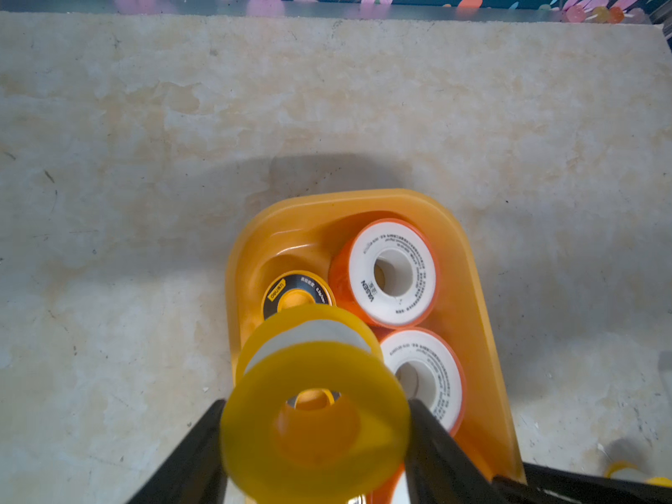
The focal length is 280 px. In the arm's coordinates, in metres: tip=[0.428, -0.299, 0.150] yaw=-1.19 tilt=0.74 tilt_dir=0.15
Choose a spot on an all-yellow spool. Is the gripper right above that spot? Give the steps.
All-yellow spool: pixel (254, 419)
Spot straight below the gripper: (323, 412)
Gap right in the image ≈ -0.022 m
Gap up in the image ≈ 0.004 m
Image right, in the arm's axes = (cos(yaw), sin(yaw)) = (cos(-1.19), sin(-1.19)) = (0.372, -0.928)
Image up, in the arm's axes = (-sin(yaw), cos(yaw)) = (0.928, 0.372)
Move = gap right × image right + gap up × image up = -0.022 × (0.372, -0.928) + 0.004 × (0.928, 0.372) = (-0.004, 0.022) m
New position = tip + move = (0.428, -0.299) + (-0.004, 0.022) = (0.424, -0.277) m
Length of the move = √((-0.004)² + 0.022²) = 0.022 m
Lined up (within 0.02 m)? 0.022 ≥ 0.02, so no
